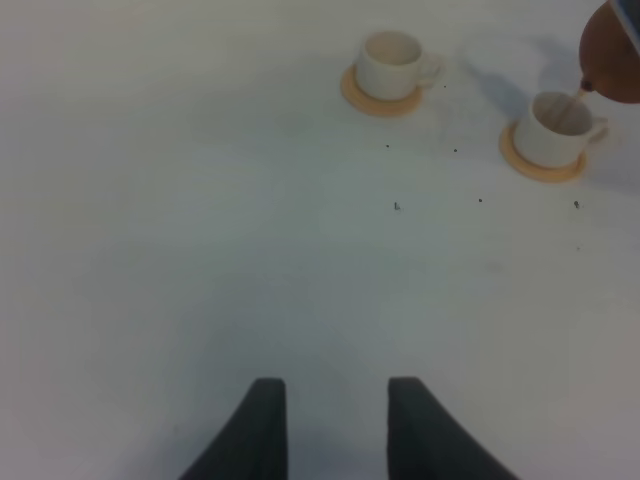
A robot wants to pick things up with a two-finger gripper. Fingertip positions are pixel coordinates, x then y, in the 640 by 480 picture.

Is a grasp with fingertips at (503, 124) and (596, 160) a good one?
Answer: Yes

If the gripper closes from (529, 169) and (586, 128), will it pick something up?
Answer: Yes

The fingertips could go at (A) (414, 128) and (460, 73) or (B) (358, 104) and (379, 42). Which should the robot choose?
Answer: B

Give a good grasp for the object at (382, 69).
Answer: [[344, 68], [432, 82]]

